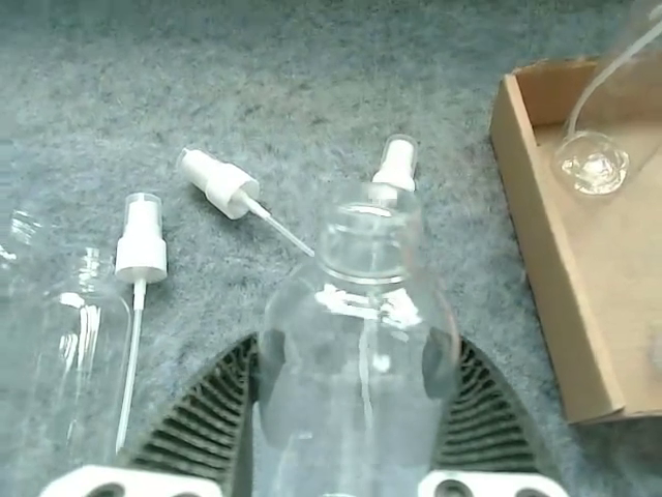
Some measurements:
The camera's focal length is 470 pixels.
<question>Which object has the greater depth, the spot at pixel (363, 148) or the spot at pixel (88, 381)?</question>
<answer>the spot at pixel (363, 148)</answer>
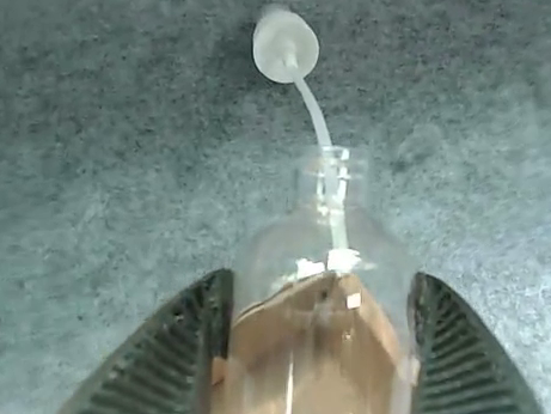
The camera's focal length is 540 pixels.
<question>Which object has the greater depth, the spot at pixel (84, 409) or the spot at pixel (207, 186)?</question>
<answer>the spot at pixel (207, 186)</answer>
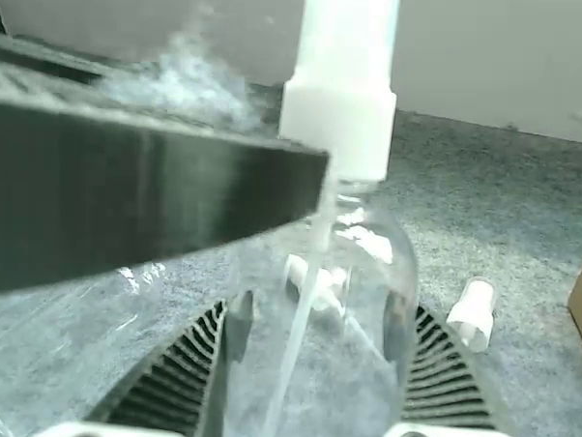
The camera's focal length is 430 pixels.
<question>Which object has the greater depth, the spot at pixel (349, 149) or the spot at pixel (573, 398)?</question>
<answer>the spot at pixel (573, 398)</answer>
